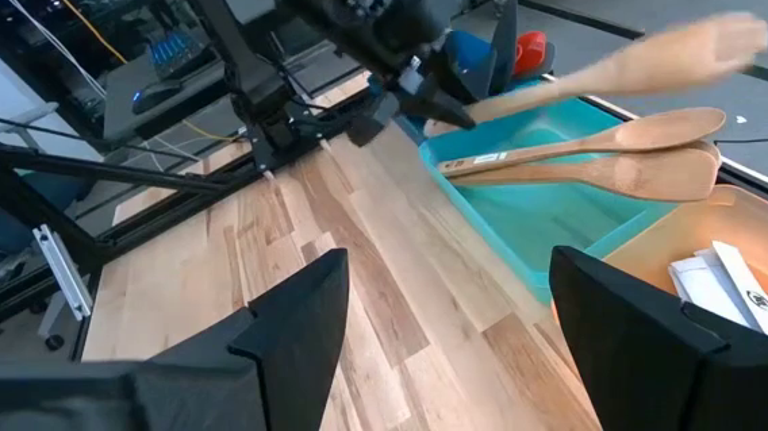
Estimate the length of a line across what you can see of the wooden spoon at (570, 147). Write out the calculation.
True size ≈ 28.1 cm
Opposite edges: (440, 172), (724, 119)
Size in the image = sqrt((724 - 440)^2 + (172 - 119)^2) = 289 px
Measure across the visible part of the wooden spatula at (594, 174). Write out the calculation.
True size ≈ 25.0 cm
Opposite edges: (465, 174), (714, 174)
Size in the image = 714 - 465 = 249 px
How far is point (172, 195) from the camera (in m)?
0.765
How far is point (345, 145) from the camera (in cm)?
73.6
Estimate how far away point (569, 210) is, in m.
0.477
